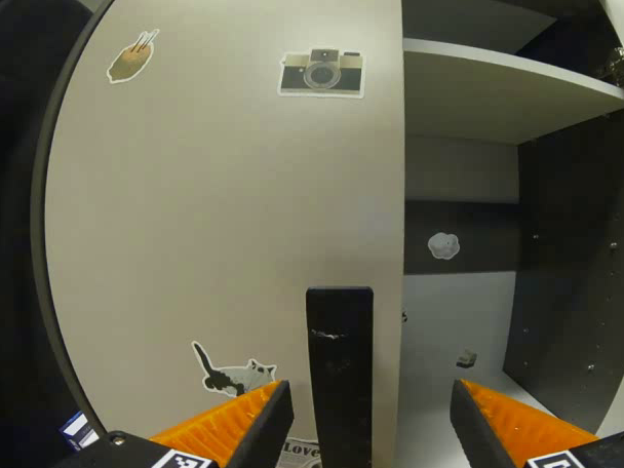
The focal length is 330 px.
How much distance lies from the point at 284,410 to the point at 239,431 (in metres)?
0.041

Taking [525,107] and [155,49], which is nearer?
[155,49]

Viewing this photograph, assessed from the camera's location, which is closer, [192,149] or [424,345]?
[192,149]

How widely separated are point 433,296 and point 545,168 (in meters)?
0.251

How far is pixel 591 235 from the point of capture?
0.817 feet

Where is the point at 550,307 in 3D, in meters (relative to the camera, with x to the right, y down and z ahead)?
(0.288, 0.104, 0.314)

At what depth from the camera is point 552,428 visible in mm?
72

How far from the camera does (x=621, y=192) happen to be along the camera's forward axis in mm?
203

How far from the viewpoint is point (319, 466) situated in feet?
0.602

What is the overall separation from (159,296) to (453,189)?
1.264 feet

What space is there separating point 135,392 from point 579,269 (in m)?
0.440

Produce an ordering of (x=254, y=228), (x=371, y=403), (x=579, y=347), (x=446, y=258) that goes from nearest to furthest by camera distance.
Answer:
1. (x=371, y=403)
2. (x=254, y=228)
3. (x=579, y=347)
4. (x=446, y=258)

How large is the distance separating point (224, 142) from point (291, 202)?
57 millimetres

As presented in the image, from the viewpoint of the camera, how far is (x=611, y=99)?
173mm

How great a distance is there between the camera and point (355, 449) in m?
0.146

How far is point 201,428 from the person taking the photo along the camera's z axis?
3.90 inches

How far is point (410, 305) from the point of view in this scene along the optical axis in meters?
0.430

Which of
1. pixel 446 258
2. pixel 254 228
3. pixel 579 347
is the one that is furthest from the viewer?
pixel 446 258

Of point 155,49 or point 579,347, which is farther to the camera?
point 579,347

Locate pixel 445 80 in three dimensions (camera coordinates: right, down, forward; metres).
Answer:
(0.103, -0.145, 0.225)

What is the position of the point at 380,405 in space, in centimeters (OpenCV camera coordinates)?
(3.6, 11.8, 17.0)

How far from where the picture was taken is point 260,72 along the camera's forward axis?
17.2 cm

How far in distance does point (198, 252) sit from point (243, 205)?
0.040 m
